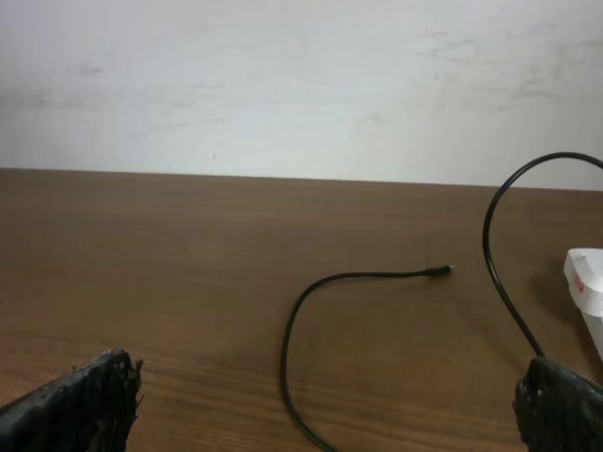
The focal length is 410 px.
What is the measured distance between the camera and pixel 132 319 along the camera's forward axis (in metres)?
0.389

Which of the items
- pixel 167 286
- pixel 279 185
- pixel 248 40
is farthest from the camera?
pixel 279 185

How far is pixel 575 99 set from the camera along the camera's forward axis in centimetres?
48.7

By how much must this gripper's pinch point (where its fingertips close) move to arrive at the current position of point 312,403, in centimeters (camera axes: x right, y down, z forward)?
(0.1, 9.2, 19.5)

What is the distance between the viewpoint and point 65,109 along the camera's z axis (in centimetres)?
71.3

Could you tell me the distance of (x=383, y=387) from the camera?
294mm

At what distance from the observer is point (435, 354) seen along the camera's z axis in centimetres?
31.4

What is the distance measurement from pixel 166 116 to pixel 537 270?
1.875 ft

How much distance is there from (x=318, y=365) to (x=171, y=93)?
500mm

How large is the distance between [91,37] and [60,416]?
0.704m

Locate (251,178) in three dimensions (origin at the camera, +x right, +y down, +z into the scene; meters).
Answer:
(-0.079, -0.076, 0.669)

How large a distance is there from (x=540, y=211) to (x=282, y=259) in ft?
1.092

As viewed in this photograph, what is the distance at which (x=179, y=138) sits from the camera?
0.678 m

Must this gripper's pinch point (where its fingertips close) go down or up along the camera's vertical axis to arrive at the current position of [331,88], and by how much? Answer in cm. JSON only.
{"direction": "up", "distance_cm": 22.8}

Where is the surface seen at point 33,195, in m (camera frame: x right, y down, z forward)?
(-0.428, -0.049, 0.682)

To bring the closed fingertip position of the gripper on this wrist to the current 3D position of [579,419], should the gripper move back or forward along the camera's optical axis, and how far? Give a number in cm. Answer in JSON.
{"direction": "back", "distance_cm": 2.4}

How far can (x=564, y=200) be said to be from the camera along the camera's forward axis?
0.514 metres

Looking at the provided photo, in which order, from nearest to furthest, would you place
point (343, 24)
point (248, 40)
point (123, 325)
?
1. point (123, 325)
2. point (343, 24)
3. point (248, 40)

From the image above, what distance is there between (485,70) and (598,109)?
151 millimetres

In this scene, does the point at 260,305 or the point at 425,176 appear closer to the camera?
the point at 260,305

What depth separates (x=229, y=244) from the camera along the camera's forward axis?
0.494 metres

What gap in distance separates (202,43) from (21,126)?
400mm

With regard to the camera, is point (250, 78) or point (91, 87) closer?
point (250, 78)

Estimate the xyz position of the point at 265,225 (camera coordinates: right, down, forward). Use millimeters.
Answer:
(-45, -1, 527)

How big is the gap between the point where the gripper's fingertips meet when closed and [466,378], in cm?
24.2

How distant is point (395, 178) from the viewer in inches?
23.90

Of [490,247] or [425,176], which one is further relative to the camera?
[425,176]
